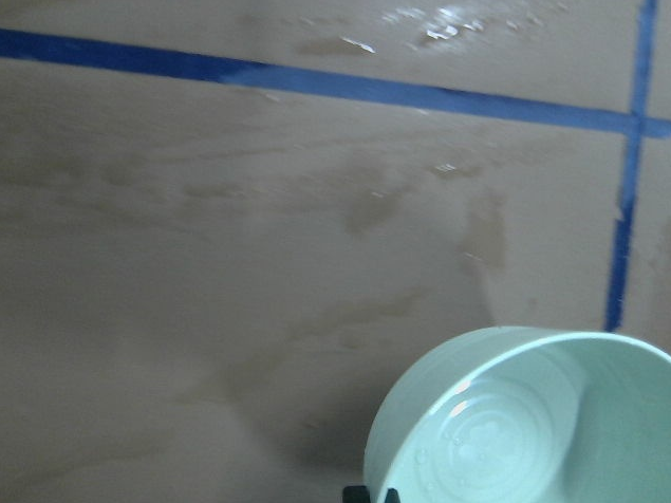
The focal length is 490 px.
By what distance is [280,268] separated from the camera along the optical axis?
199 mm

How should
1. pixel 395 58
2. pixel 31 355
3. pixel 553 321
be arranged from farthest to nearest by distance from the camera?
pixel 553 321 > pixel 395 58 > pixel 31 355

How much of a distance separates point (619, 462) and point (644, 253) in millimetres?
104

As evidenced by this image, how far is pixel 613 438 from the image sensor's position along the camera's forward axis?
19.1cm

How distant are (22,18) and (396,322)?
7.12 inches

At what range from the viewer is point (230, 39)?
0.615ft

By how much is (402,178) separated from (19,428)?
17.7 cm

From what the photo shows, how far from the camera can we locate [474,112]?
214 mm

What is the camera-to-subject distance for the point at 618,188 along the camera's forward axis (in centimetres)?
23.4

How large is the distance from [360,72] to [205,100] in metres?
0.063

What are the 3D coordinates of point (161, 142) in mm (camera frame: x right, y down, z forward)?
(-65, -41, 185)

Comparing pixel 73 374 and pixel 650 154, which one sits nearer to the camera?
pixel 73 374

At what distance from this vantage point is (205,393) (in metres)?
0.196

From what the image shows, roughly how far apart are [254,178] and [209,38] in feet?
0.178

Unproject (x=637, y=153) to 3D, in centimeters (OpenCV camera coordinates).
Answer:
(14.5, -4.7, 23.5)

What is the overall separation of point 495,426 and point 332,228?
10.5cm

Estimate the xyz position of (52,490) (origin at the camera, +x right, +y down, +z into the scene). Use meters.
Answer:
(-0.108, 0.091, 0.186)

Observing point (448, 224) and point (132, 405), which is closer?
point (132, 405)

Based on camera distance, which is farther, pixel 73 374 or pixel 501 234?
pixel 501 234

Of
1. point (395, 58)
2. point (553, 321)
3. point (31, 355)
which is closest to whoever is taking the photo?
point (31, 355)

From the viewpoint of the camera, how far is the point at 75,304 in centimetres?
18.2

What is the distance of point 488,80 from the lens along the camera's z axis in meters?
0.214

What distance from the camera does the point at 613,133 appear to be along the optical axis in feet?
0.758
